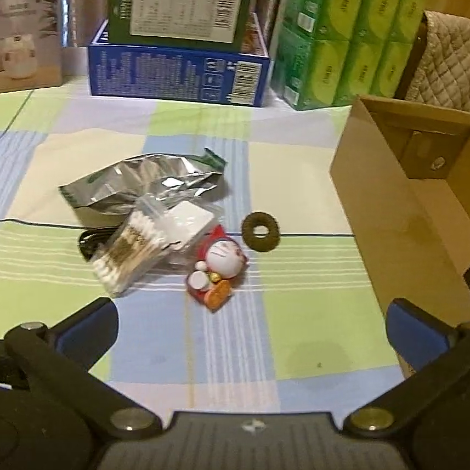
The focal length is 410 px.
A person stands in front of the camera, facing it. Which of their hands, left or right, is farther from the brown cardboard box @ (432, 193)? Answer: right
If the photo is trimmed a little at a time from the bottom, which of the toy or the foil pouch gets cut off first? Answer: the toy
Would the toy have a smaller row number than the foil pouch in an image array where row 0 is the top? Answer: no
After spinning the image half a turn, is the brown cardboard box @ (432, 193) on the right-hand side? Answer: no
